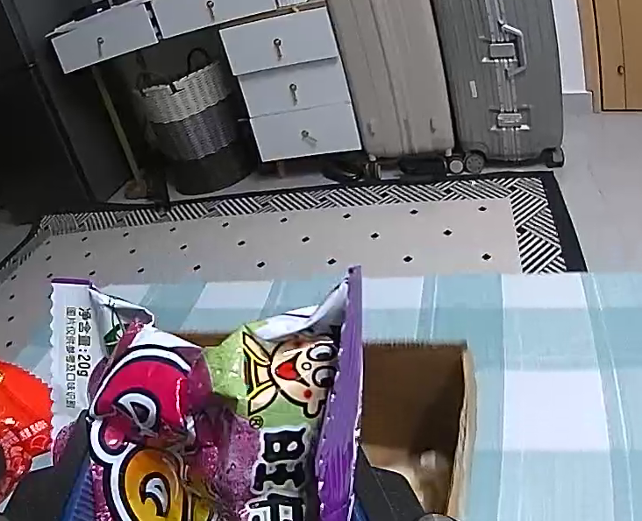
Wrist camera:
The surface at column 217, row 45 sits 1.9 m from the camera.
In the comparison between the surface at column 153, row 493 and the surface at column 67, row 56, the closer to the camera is the surface at column 153, row 493.
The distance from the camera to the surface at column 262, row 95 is 1.7 m.
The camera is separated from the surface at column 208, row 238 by 1.7 m.
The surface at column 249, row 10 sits 1.6 m from the camera.
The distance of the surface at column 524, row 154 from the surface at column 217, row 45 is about 1.1 m.
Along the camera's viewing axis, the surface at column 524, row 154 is 1.6 m out.
